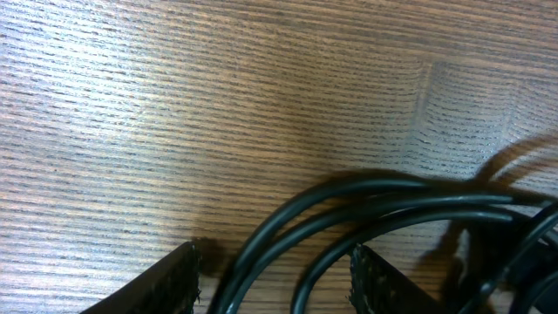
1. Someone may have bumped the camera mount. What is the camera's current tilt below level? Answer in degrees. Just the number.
77
